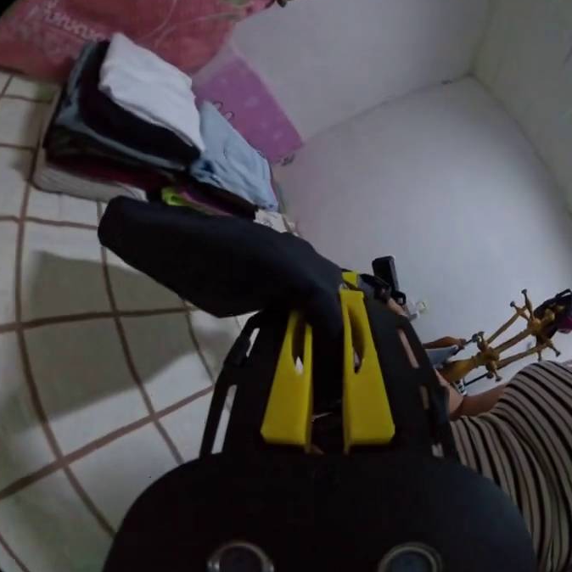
I wonder if the point at (471,143) is further away from the camera than the point at (148,344).
[a] Yes
[b] No
=> a
i need the depth for the point at (163,163)
[a] 6.4 feet
[b] 11.4 feet
[c] 2.0 feet
[d] 3.6 feet
=> c
Of the point at (167,315) and the point at (518,250), which is a longer way from the camera?
[a] the point at (518,250)
[b] the point at (167,315)
=> a
I want to know how far the point at (369,222) is from the camera.
[a] 13.1 feet
[b] 23.4 feet
[c] 7.3 feet
=> c
depth from camera for the point at (311,165)
[a] 8.0 feet
[b] 16.5 feet
[c] 3.9 feet
=> a
